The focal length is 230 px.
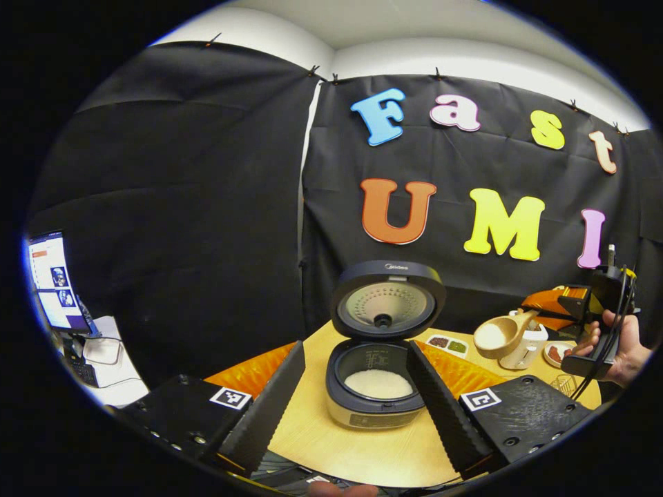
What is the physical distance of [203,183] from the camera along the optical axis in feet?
2.187

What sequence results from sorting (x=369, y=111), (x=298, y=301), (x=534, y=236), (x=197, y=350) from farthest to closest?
(x=298, y=301), (x=369, y=111), (x=197, y=350), (x=534, y=236)

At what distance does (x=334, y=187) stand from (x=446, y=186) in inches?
19.17

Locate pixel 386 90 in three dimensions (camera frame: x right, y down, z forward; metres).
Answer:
(0.225, -0.882, 0.784)

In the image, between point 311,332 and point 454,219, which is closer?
point 454,219

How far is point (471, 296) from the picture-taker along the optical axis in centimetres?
73.8

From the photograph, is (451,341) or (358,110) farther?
(358,110)

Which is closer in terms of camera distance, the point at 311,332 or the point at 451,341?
the point at 451,341

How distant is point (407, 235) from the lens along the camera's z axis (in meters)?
0.856

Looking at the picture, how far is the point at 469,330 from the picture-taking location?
73.7cm

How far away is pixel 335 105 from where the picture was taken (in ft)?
2.945

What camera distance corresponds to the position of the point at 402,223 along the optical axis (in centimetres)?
86.5

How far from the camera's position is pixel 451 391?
2.74 inches

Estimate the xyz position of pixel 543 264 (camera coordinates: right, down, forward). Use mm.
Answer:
(828, 68, 568)

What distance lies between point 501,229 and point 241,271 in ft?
3.487

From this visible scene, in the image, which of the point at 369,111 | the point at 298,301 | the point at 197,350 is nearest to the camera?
the point at 197,350

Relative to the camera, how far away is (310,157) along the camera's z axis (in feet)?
3.166

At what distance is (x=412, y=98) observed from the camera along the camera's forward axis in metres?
0.762

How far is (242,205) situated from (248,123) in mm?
386

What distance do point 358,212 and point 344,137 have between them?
420mm

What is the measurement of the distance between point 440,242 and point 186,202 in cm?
96.9

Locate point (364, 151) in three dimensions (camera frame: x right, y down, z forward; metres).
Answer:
(0.137, -0.499, 0.900)

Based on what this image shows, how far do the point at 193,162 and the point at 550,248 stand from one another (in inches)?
54.90
